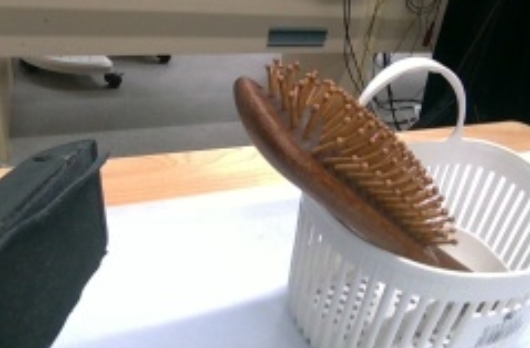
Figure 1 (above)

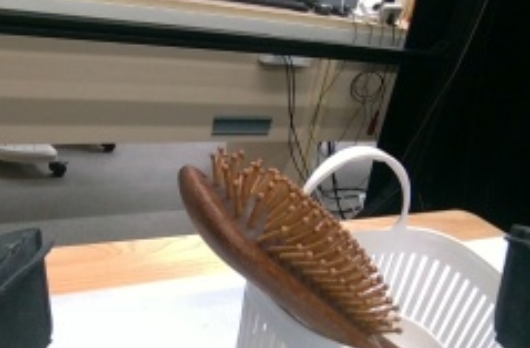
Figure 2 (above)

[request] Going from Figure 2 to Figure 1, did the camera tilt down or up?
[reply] down
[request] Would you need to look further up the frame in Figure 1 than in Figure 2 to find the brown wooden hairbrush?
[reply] yes
